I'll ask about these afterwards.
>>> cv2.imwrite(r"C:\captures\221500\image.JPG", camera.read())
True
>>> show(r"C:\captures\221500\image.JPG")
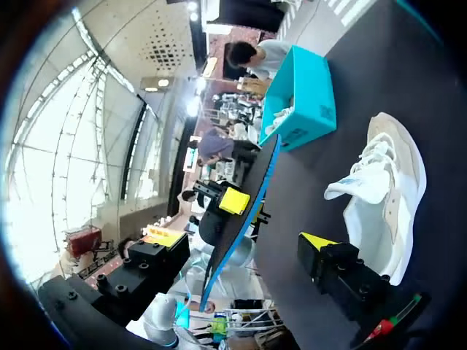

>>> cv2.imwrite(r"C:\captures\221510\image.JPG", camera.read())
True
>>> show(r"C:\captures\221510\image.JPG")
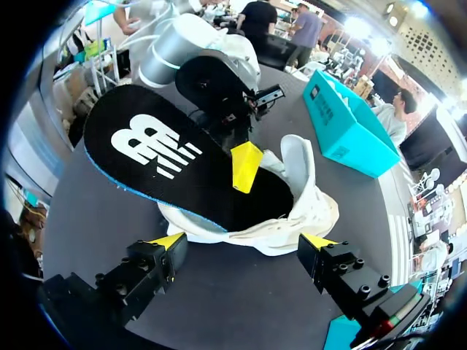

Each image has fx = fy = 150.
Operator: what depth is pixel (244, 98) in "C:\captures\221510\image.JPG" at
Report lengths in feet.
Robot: 0.5 feet
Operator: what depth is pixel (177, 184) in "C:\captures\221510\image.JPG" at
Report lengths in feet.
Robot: 0.3 feet
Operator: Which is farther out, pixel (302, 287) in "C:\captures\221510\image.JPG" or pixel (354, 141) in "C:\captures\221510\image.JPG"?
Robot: pixel (354, 141) in "C:\captures\221510\image.JPG"
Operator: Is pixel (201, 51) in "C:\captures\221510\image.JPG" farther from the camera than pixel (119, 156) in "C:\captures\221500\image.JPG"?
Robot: nope
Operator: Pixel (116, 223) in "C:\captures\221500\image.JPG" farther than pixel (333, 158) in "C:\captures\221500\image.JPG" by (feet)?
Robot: 13.0 feet
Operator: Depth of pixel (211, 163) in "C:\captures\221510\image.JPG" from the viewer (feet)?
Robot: 0.4 feet
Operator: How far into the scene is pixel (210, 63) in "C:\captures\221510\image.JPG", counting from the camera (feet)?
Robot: 0.4 feet
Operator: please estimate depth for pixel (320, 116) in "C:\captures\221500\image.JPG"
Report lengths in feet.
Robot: 1.1 feet
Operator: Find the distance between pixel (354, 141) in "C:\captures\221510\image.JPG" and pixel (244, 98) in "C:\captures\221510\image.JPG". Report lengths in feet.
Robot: 1.0 feet
